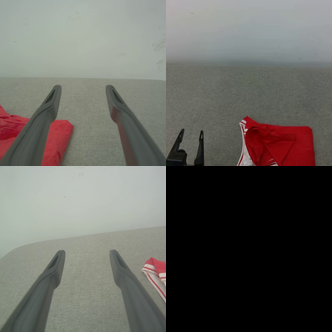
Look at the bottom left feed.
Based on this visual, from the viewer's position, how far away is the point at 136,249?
1.084 feet

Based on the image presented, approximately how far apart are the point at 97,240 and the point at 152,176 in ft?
1.538

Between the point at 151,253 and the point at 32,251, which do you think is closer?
the point at 151,253

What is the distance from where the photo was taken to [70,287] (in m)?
0.262

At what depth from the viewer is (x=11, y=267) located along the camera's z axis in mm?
391

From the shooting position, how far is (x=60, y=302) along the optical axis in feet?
0.779

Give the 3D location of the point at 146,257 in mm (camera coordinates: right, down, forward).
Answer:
(172, 23, 293)

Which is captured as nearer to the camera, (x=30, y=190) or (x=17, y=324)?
(x=17, y=324)

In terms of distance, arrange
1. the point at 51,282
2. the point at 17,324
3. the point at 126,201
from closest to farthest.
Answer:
the point at 17,324 < the point at 51,282 < the point at 126,201

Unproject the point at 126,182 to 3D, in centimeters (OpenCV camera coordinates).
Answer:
(22.8, -35.0, 56.0)

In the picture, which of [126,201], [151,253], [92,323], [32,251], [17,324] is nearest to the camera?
[17,324]

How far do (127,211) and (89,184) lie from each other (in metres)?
0.264

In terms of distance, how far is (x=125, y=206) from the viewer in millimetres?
620

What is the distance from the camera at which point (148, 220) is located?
0.649 metres

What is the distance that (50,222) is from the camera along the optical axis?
69.8cm

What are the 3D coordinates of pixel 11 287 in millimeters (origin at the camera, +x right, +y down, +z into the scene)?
(-182, 99, 301)

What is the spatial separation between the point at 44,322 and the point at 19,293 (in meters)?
0.251

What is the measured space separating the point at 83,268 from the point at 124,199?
1.638 ft

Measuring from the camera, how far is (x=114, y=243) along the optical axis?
388 millimetres

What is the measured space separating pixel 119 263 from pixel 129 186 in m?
0.632

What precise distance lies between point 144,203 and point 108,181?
0.775 ft

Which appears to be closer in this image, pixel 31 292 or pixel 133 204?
pixel 31 292

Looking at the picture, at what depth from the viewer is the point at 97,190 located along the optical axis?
591mm
